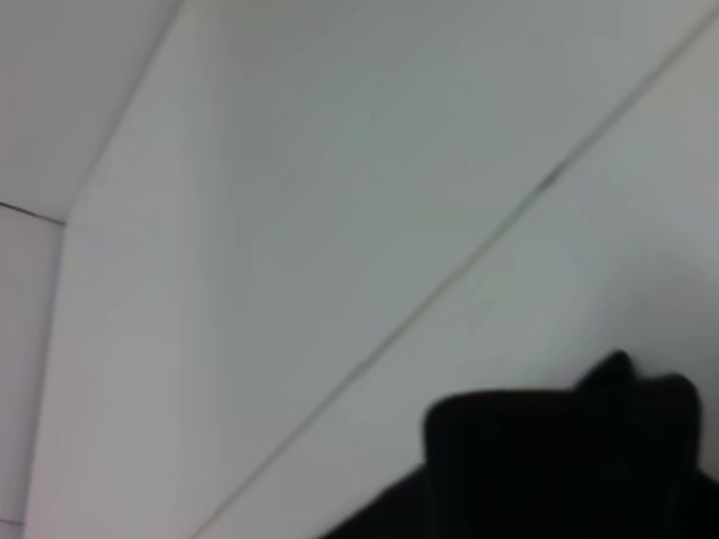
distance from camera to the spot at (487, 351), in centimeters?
35.4
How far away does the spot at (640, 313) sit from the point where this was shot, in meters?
0.292
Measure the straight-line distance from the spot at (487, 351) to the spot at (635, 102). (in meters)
0.108
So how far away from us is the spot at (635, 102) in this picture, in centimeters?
32.0
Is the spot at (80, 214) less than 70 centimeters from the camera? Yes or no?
No
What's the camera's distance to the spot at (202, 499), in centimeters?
55.1
